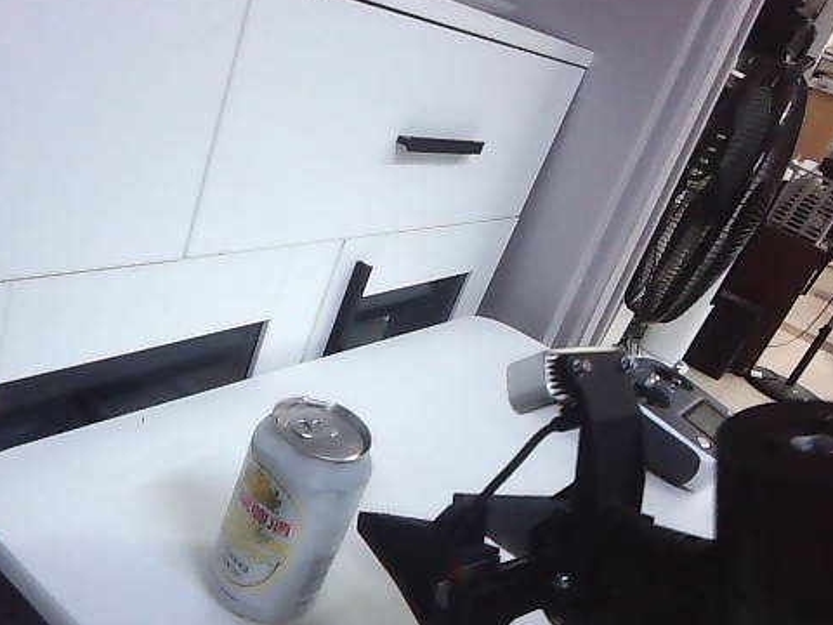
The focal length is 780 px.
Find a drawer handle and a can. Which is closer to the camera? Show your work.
Drawer handle: at (413, 144), depth ≈ 70.8 cm
Can: at (306, 469), depth ≈ 38.8 cm
Compare the depths: 38.8 < 70.8
Closer: can
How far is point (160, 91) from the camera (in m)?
0.47
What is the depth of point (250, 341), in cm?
68.2
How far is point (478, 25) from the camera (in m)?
0.70
